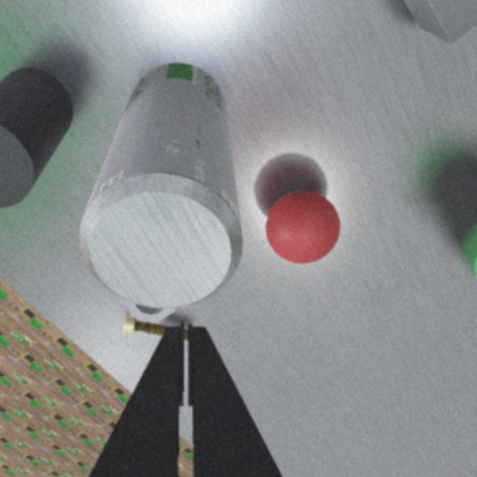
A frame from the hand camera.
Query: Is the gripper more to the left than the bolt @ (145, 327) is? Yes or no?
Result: No
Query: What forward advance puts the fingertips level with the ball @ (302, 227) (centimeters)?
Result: Approximately 12 cm
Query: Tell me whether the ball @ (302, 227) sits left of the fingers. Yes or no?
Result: No
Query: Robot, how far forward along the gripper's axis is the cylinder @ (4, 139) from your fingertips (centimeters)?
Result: Approximately 9 cm
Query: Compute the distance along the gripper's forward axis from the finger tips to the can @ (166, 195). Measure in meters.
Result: Approximately 0.03 m
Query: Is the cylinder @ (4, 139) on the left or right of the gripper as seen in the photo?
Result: Left
